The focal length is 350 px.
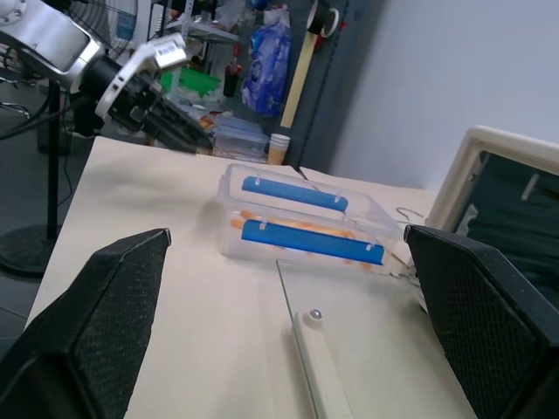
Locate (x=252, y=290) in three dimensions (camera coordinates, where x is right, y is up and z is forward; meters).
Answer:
(-0.020, -0.076, 0.318)

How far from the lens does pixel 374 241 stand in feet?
1.171

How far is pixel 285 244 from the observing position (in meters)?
0.342

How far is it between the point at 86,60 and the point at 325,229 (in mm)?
288

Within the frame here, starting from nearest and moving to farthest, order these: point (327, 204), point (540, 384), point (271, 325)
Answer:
point (540, 384) < point (271, 325) < point (327, 204)

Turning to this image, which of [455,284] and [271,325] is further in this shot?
[271,325]

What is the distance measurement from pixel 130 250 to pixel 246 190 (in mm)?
370

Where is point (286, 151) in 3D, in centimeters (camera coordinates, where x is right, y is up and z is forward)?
(4.2, 19.0, 115.1)

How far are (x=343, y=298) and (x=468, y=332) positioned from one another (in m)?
0.276

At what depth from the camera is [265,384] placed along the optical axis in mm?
222

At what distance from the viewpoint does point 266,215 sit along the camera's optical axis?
0.343 metres

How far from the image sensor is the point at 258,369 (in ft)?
0.762

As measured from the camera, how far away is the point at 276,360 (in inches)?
9.60

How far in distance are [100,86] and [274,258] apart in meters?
0.252

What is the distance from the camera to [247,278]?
0.333 meters

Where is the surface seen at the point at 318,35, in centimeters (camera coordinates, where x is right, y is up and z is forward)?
(13.3, 52.1, 102.9)

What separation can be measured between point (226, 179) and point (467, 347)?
13.05 inches

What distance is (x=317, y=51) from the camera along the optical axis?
1.052 m

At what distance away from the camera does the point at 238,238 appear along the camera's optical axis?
34.2 cm

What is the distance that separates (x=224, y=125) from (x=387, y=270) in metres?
0.945

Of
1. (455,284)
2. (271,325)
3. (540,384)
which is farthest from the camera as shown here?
(271,325)

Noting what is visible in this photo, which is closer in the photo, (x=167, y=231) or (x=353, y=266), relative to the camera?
(x=167, y=231)

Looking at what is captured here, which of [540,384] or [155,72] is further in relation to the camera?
[155,72]
